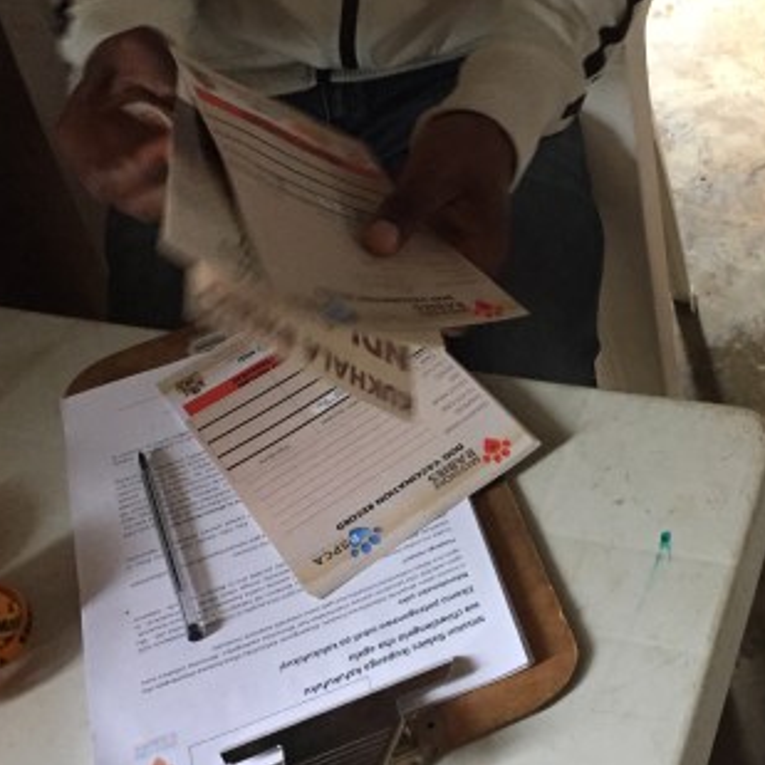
distance camera the wooden clipboard near [434, 721]
(Unit: centimeters) A rough figure will do. 85 cm
If I'm looking through this camera, how far away is the white paper form near [241, 610] in centimeters? A rough figure will do. 91 cm
Please tell me the depth of the paper with red logo near [340, 454] as seen from the camera. (Unit: centimeters) A rough figure will do. 96 cm
